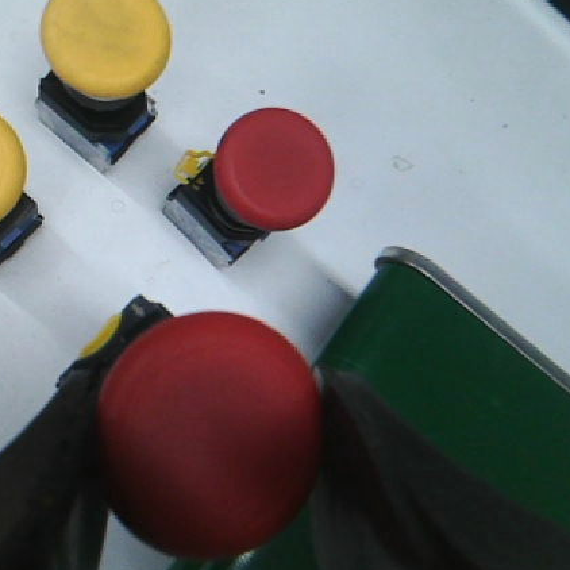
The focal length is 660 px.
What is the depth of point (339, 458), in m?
0.100
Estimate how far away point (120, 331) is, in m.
0.153
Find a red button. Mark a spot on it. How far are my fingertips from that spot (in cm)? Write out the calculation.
Where the fingertips would meet: at (205, 456), depth ~ 11.6 cm
Red button: at (211, 401), depth ~ 10.8 cm
Ahead = object depth - fingertip depth = 10.8 - 11.6 = -0.8 cm
Right of the fingertips ~ 0.1 cm
Down from the fingertips ~ -1.1 cm
Total distance = sqrt(ahead**2 + right**2 + down**2) = sqrt((-0.8)**2 + 0.1**2 + (-1.1)**2) = 1.4 cm
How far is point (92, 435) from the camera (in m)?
0.098
